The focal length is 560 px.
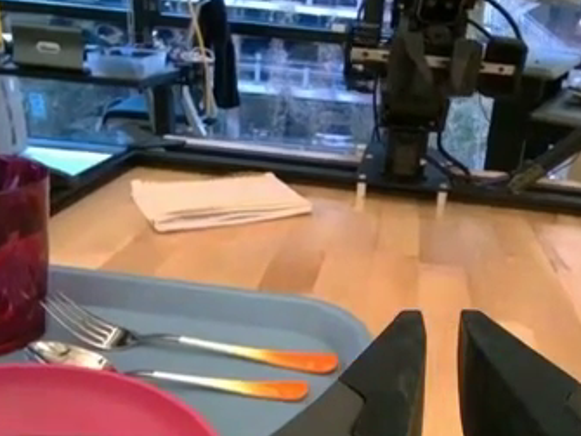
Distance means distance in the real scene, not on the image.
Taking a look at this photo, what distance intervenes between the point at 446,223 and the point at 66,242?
412 millimetres

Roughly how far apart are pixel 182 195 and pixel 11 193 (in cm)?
33.7

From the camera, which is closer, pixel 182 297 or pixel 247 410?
pixel 247 410

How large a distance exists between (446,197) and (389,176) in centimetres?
8.3

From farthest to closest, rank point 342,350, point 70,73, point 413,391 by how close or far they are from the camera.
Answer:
point 70,73 → point 342,350 → point 413,391

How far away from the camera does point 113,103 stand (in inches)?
131.64

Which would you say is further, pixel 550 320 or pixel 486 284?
pixel 486 284

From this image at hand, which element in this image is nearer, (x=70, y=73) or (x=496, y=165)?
(x=496, y=165)

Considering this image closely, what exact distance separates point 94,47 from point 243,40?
1.42m

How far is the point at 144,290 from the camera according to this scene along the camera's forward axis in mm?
461

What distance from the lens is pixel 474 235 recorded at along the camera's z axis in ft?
2.08

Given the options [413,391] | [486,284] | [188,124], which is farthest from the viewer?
[188,124]

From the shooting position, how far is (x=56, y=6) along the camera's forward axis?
11.549ft

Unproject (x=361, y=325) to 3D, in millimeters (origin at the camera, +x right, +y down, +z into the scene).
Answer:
(54, 80, 414)

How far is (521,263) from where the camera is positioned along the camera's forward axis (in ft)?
1.85

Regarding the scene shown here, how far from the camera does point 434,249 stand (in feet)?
1.95

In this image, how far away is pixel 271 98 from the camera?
136.54 inches

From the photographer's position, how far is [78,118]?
362.5 cm

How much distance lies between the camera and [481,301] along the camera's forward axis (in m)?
0.49

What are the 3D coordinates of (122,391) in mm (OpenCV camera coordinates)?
(-90, 95, 322)

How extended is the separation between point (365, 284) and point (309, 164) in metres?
0.33

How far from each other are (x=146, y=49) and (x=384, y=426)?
7.849ft

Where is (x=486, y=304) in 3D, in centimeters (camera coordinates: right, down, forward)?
(17.6, 7.8, 48.2)
